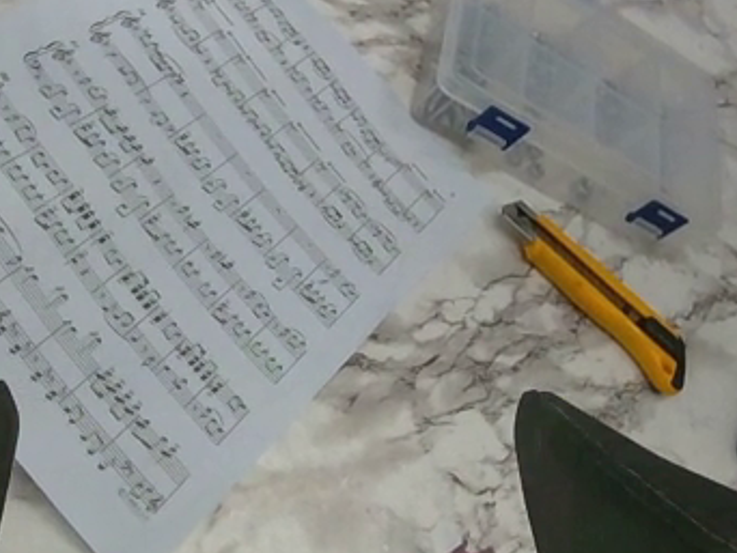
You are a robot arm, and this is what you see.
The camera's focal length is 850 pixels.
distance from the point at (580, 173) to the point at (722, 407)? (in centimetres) about 17.0 centimeters
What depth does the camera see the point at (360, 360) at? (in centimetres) about 40.2 centimeters
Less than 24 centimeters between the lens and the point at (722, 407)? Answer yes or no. no
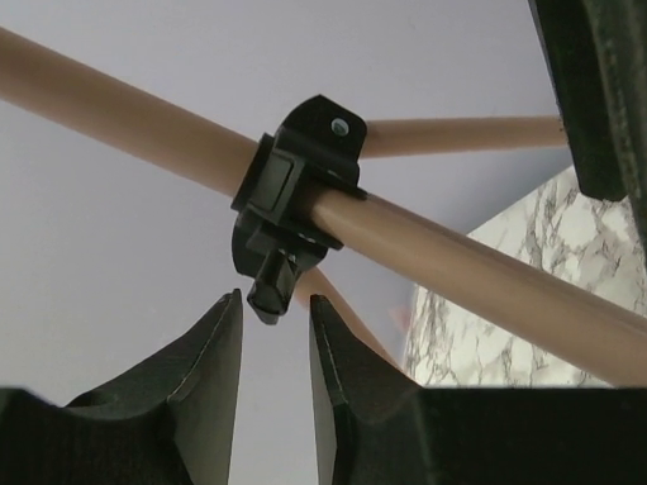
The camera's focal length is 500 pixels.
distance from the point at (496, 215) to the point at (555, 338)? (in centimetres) about 50.1 centimeters
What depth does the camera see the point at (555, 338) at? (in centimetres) about 11.8 centimeters
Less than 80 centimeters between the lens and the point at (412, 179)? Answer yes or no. yes
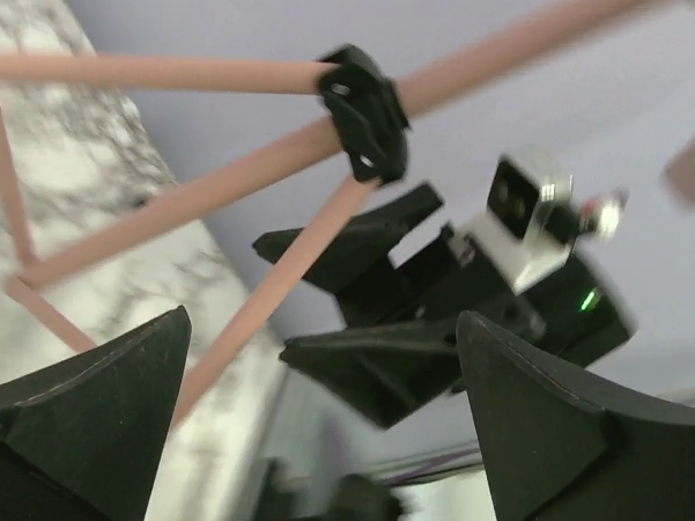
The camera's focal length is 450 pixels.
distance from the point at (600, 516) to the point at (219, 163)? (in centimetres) about 55.8 centimeters
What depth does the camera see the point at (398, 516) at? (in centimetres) about 39.2 centimeters
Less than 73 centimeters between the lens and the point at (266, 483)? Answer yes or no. yes
